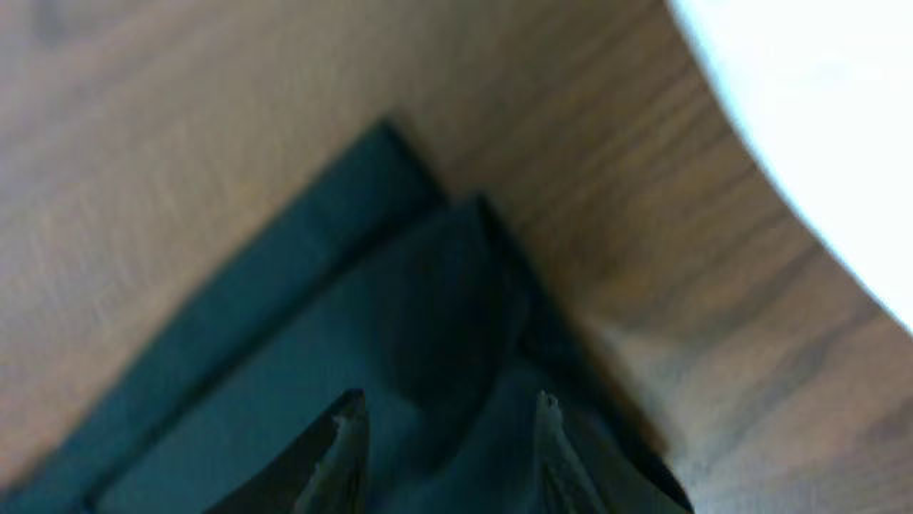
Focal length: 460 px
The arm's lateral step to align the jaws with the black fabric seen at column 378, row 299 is 2.4 cm to the left.
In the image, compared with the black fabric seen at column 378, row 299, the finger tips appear lower.
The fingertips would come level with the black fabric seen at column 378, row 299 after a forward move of 6.0 cm.
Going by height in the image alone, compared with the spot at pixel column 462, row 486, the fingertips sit higher.
